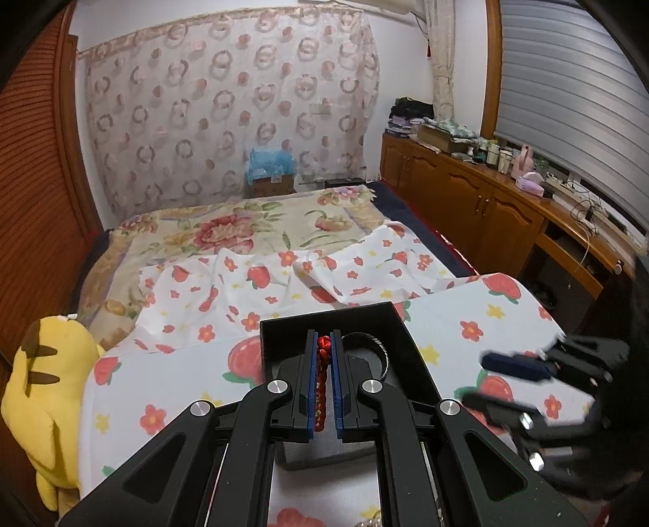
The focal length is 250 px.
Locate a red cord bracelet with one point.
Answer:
(323,365)

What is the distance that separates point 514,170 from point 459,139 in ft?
1.317

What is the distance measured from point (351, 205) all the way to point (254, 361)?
1057mm

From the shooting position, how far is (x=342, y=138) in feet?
5.887

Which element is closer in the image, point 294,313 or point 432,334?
point 432,334

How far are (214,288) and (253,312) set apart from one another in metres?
0.124

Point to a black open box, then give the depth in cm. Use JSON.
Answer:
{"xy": [284, 324], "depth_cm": 22.2}

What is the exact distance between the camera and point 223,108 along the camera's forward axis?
1387 millimetres

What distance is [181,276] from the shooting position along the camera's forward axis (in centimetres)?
71.8

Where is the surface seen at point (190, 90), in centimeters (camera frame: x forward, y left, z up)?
(119.4, 93.5, 129.7)

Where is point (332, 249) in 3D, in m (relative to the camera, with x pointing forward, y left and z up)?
(0.879, -0.029, 0.093)

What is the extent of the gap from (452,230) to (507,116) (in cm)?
101.5

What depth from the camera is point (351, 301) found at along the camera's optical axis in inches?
24.33

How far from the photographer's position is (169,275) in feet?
2.232

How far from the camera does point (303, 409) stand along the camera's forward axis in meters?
0.074

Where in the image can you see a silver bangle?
(379,347)

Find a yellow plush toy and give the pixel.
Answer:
(45,389)

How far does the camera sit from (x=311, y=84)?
4.803 ft

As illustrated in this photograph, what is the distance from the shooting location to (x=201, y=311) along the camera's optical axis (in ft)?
1.901

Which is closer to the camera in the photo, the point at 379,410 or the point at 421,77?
the point at 379,410
